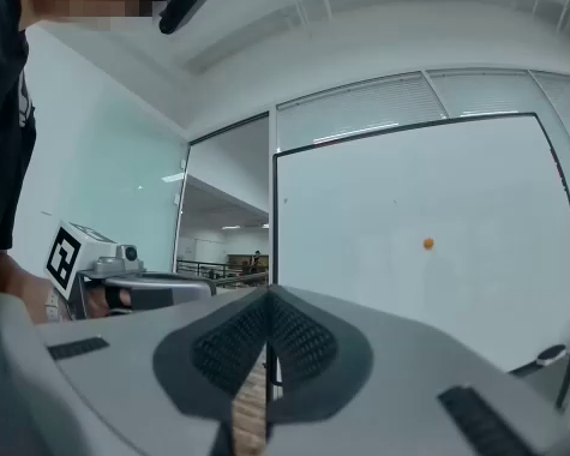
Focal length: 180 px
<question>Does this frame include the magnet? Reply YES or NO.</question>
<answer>YES</answer>
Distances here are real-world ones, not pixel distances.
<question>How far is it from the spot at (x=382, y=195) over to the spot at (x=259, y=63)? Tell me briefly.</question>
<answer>Around 180.9 centimetres.</answer>
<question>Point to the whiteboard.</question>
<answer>(x=360, y=286)</answer>
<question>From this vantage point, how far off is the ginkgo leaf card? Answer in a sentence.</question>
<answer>I don't see any ginkgo leaf card in this image.</answer>
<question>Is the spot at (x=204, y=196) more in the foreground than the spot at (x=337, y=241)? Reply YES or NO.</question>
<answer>NO</answer>
